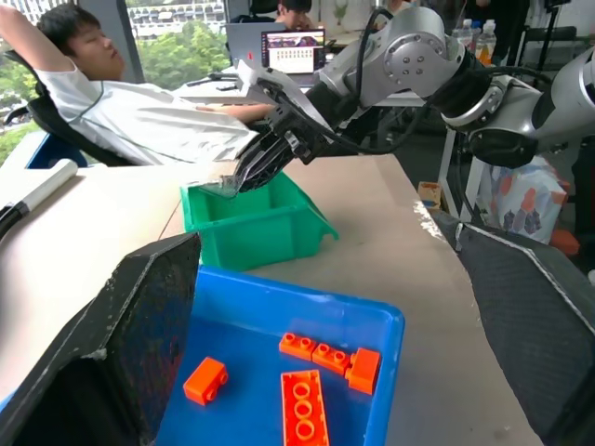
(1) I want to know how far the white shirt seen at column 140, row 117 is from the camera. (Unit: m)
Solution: 0.979 m.
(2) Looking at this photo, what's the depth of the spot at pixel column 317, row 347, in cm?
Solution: 30.5 cm.
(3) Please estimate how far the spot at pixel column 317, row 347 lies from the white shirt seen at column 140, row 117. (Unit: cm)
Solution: 89.6 cm.
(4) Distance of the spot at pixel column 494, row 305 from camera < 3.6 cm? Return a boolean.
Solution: False
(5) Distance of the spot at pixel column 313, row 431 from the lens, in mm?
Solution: 241 mm.
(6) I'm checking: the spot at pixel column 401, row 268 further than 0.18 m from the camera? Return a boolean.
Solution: True
